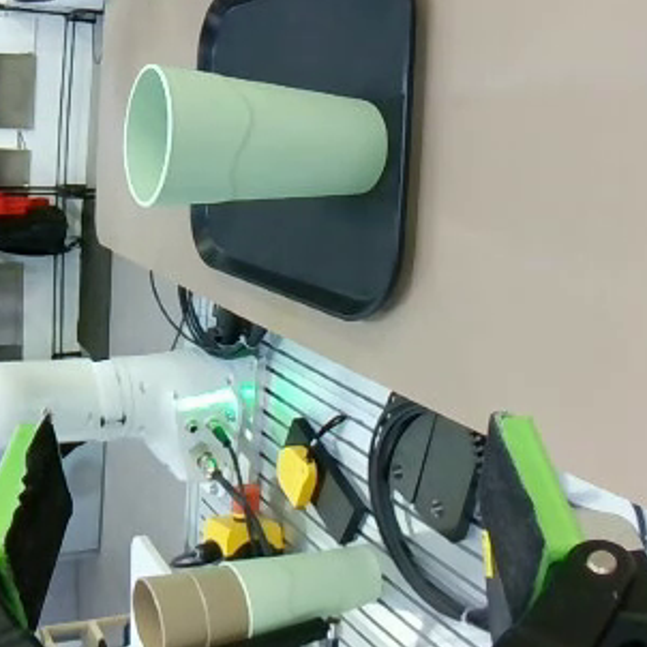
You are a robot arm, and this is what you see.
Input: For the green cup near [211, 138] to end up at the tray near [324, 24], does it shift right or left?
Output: right
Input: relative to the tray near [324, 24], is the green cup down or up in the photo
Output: down
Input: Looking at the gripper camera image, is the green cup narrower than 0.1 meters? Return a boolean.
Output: True
